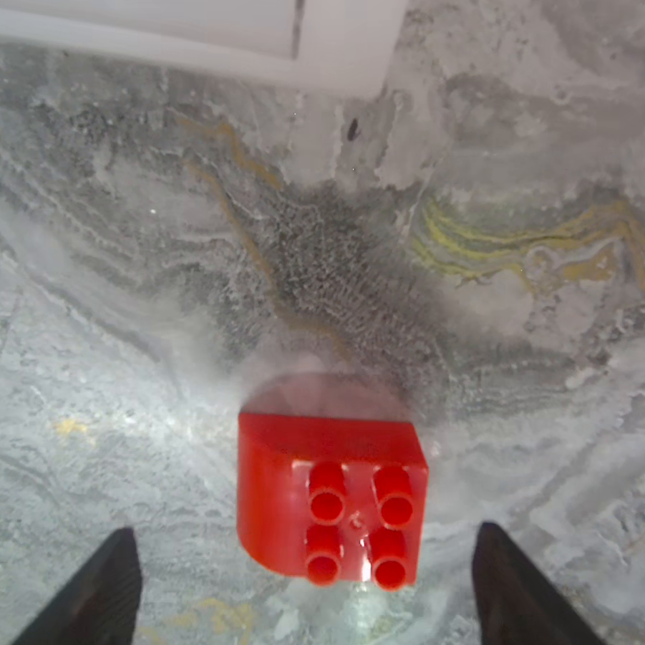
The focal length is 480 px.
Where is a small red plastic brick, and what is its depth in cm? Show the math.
Pixel: (329, 477)
Edges: (238, 496), (423, 508)
Span in the image = sqrt((423 - 238)^2 + (508 - 496)^2) = 185 px
Actual span ≈ 4.7 cm
Depth = focal length * actual span / span in the image = 480 * 4.7 / 185 = 12.2 cm
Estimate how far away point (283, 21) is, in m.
0.076
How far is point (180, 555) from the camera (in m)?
0.144
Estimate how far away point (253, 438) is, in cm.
12.4
